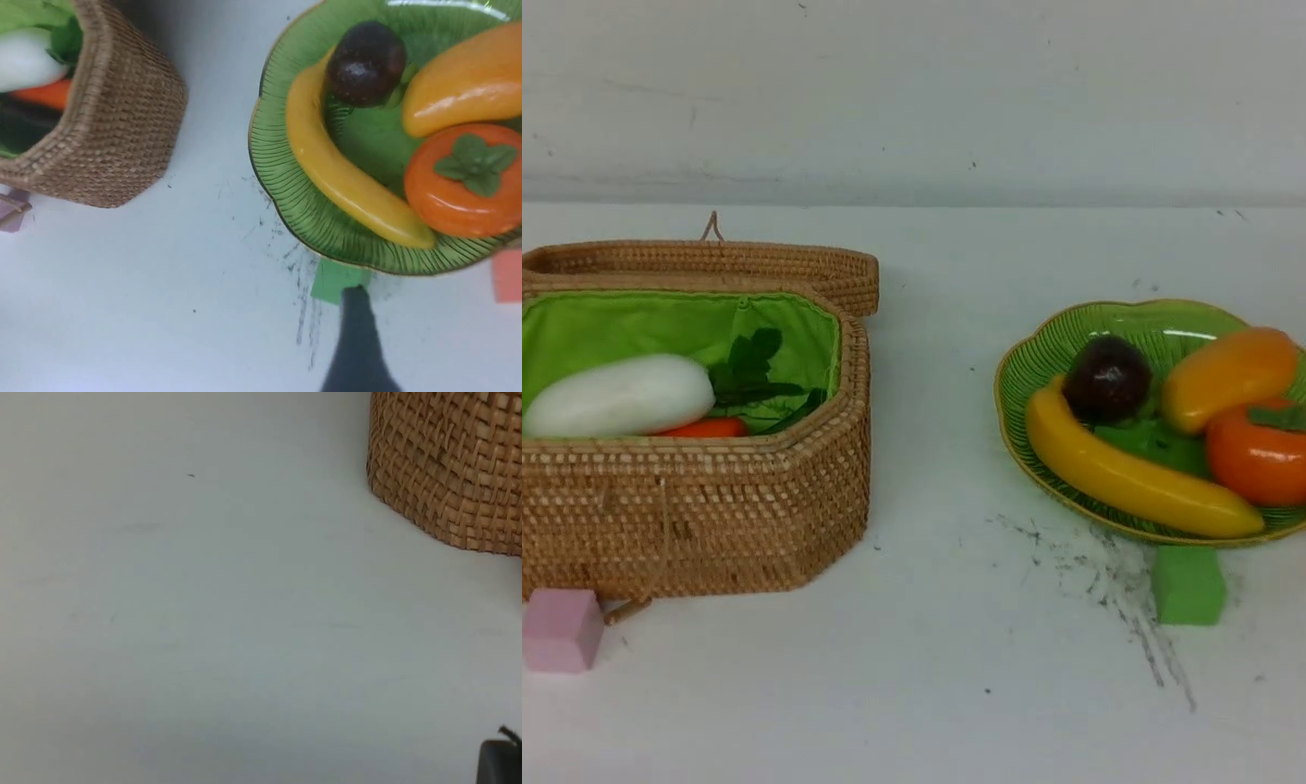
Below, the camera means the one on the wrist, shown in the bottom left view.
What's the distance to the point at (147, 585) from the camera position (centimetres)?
29.6 centimetres.
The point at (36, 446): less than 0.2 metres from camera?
No.
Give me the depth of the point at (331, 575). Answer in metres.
0.311 metres.
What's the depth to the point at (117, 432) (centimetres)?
39.0 centimetres.
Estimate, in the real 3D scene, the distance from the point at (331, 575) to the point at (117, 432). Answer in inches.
6.2 inches.
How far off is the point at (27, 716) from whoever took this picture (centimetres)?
24.0 centimetres.
